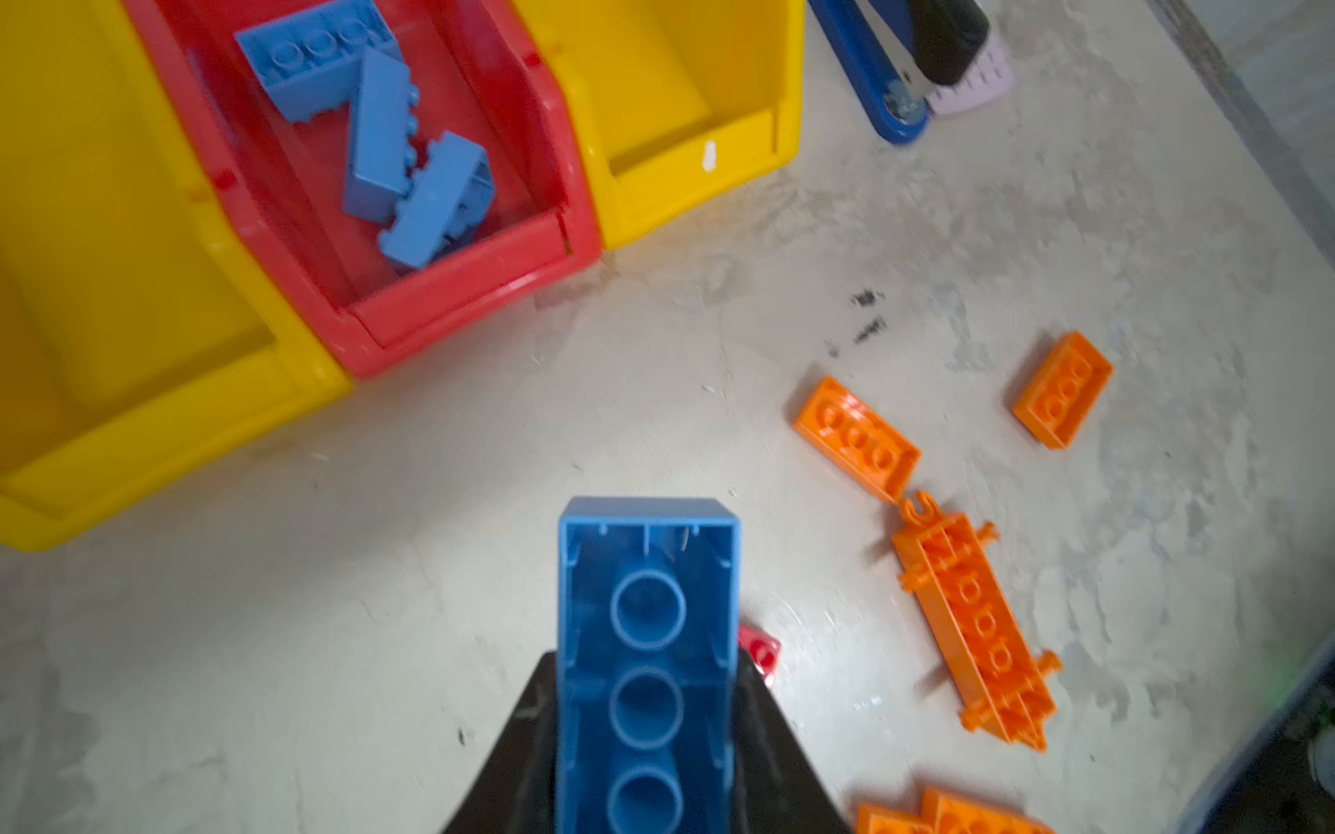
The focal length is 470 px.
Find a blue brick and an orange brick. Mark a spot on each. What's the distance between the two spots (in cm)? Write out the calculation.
Blue brick: at (651, 554), depth ~ 8.2 cm
Orange brick: at (845, 429), depth ~ 24.8 cm
Offset across the image ~ 10.7 cm
Depth offset = 24.8 - 8.2 = 16.6 cm
Distance = sqrt(offset across the image**2 + depth offset**2) = sqrt(10.7**2 + 16.6**2) = 19.7 cm
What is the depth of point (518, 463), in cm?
22.8
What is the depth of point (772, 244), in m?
0.272
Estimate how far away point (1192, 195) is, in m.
0.333
